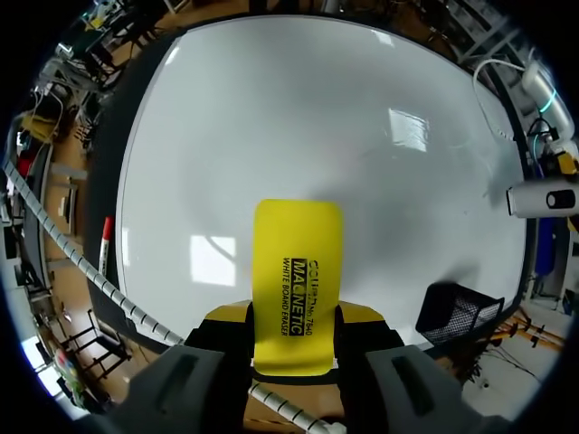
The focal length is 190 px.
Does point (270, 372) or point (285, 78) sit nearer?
point (270, 372)

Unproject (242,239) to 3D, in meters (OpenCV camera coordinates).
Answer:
(-0.054, 0.019, 0.196)

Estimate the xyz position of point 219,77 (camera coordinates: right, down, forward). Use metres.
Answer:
(-0.106, -0.204, 0.197)

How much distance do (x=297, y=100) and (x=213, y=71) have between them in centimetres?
14.2

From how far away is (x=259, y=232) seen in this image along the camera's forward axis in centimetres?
9.2

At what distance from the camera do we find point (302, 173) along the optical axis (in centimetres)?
19.7

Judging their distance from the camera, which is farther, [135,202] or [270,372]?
[135,202]

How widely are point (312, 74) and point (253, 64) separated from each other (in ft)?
0.28

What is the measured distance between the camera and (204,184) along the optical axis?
195 millimetres

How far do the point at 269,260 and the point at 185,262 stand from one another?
0.517ft

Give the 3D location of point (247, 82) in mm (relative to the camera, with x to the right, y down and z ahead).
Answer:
(-62, -183, 198)

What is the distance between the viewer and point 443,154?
0.657 feet

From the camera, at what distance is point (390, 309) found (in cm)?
19.8

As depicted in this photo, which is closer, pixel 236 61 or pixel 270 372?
pixel 270 372

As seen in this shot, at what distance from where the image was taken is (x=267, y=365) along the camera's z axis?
8.3cm

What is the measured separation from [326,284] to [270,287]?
1.07 inches

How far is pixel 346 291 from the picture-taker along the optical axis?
19.7cm

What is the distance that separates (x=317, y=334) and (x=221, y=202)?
163 mm

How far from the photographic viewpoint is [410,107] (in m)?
0.20

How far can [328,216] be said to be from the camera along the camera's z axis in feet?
0.31
